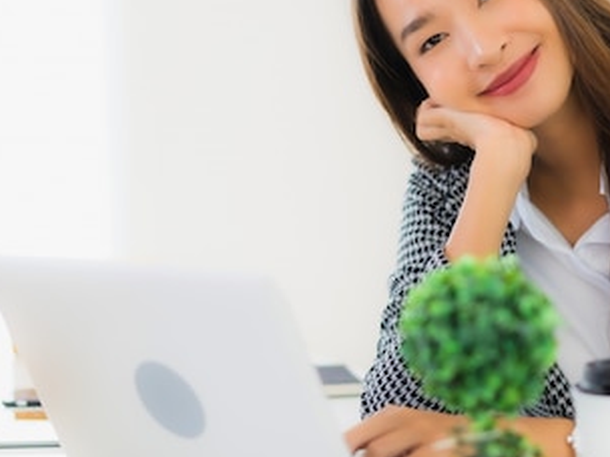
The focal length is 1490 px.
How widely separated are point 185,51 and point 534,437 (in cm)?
302

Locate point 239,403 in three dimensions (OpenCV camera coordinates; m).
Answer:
(-0.04, 0.11, 0.96)

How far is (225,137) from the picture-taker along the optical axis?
13.3 ft

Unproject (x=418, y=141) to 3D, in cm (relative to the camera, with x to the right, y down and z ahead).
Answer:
(13, -10, 168)

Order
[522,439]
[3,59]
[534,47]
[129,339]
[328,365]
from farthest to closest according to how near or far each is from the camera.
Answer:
[3,59], [328,365], [534,47], [129,339], [522,439]

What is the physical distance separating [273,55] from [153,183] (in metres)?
0.48

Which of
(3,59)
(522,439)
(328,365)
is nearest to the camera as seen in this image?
(522,439)

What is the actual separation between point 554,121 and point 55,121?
2.60m

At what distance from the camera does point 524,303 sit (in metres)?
0.74

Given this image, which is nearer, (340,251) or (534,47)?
(534,47)

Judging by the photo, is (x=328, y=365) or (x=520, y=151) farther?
(x=328, y=365)

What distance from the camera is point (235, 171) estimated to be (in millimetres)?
4077

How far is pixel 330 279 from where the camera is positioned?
413 cm

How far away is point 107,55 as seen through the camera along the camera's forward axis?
403cm

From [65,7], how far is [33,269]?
3.03m

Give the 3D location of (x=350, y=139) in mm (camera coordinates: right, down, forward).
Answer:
(125, -247, 4102)

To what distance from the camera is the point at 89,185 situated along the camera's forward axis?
4050 mm

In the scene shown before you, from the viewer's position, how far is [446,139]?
161 centimetres

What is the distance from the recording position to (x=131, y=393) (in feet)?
3.51

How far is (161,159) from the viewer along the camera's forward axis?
406 cm

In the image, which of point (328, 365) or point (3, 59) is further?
point (3, 59)

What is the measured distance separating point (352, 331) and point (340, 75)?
71cm

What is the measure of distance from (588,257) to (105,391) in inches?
24.9
